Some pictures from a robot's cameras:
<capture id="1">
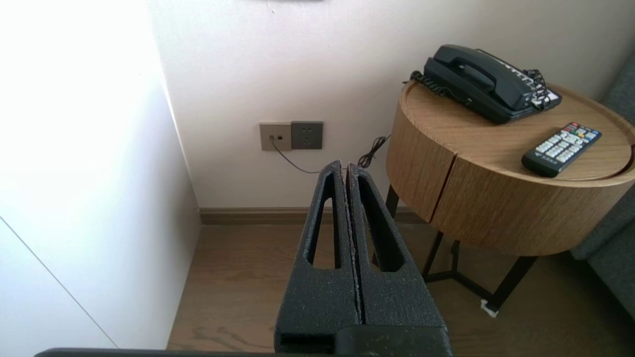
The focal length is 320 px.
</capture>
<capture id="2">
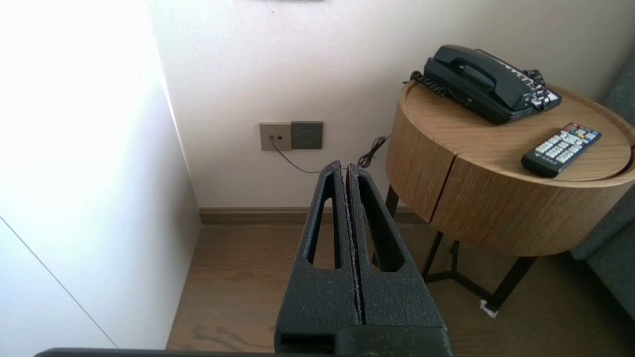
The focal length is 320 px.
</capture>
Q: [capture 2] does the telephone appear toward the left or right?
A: Right
